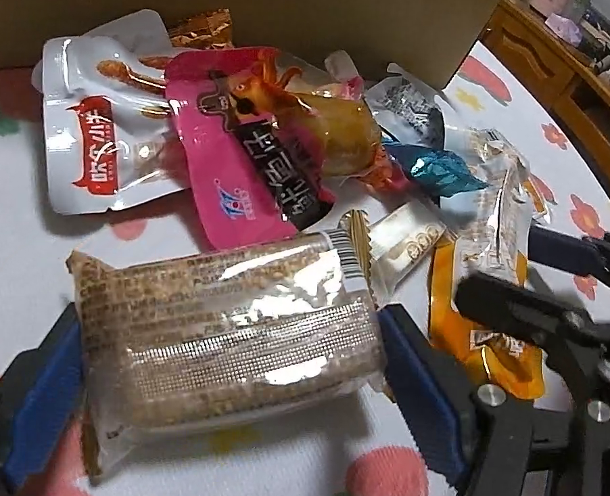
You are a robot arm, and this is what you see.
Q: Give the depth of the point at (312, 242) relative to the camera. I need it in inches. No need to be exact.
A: 5 inches
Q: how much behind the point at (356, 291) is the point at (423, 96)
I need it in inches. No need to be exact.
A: 5 inches
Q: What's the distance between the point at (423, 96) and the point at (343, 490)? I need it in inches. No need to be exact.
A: 8 inches
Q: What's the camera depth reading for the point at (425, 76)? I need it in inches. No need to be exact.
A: 11 inches
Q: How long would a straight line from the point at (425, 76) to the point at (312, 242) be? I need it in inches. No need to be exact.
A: 8 inches
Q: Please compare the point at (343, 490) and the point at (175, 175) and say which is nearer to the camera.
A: the point at (343, 490)
